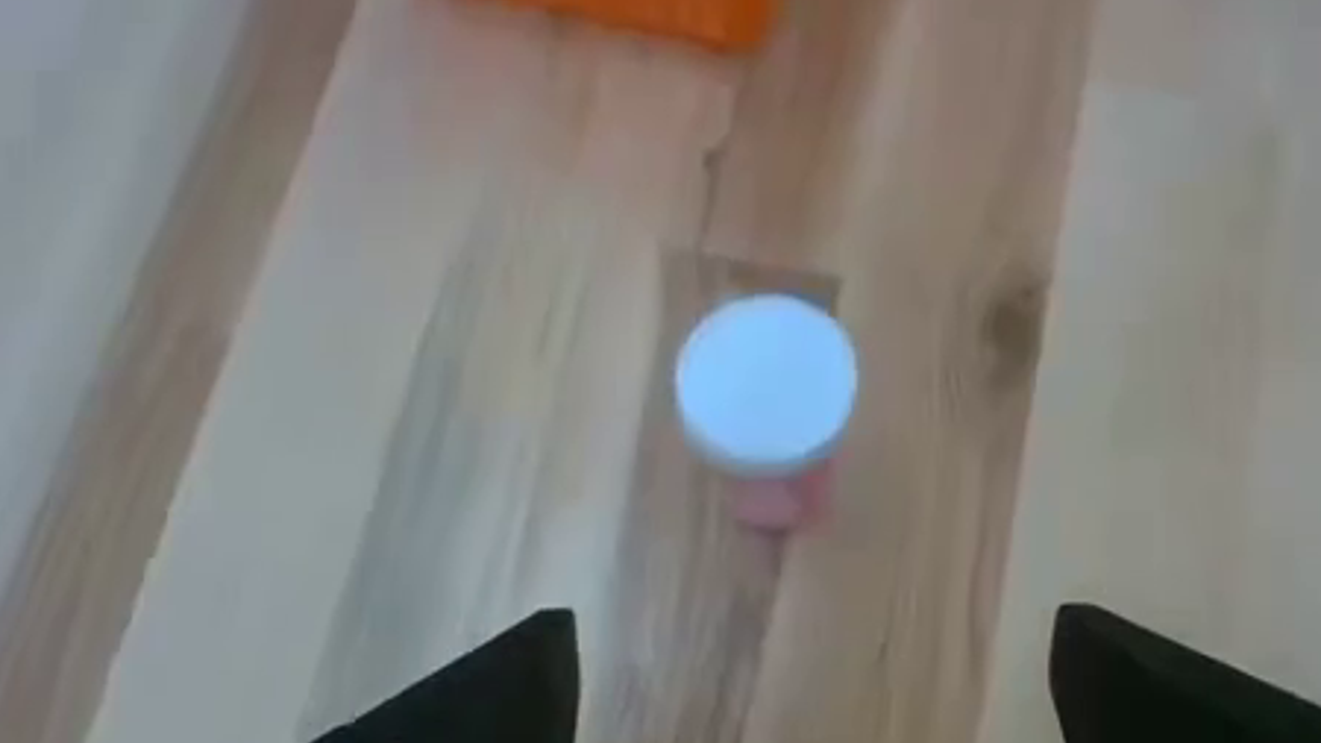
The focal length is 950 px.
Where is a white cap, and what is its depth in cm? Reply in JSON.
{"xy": [767, 377], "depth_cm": 13.8}
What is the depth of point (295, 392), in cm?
20.8
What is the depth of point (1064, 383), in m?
0.198
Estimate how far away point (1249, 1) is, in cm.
21.7
